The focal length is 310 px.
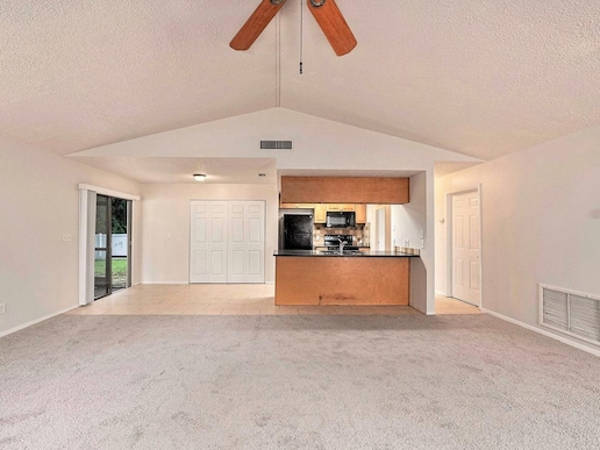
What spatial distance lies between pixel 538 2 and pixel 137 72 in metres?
3.05

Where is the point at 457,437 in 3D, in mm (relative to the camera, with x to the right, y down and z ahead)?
(898, 1225, 1809)

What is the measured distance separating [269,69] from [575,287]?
394 centimetres

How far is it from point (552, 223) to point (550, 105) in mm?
1368

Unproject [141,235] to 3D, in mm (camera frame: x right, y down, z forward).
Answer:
(-3657, 246, 6853)

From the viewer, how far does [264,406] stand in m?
2.05

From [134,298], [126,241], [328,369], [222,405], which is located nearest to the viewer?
[222,405]

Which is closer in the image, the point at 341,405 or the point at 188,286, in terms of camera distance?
the point at 341,405

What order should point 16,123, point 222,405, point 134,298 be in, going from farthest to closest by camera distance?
point 134,298 > point 16,123 > point 222,405

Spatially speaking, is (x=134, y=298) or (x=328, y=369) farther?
(x=134, y=298)

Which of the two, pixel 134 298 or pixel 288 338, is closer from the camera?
pixel 288 338

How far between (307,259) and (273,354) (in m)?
2.24

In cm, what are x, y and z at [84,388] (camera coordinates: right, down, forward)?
(-162, 123, 220)

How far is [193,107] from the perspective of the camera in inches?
147

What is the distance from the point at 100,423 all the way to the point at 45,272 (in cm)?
318

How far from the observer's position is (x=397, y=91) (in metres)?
3.31

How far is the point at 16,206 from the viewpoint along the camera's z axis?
350cm

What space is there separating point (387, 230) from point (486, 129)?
3.21 metres

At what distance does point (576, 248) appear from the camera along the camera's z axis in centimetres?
336

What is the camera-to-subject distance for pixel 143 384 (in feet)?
7.54

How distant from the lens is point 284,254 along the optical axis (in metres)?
5.09

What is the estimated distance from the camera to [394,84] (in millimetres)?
3178

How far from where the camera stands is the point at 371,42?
258 centimetres
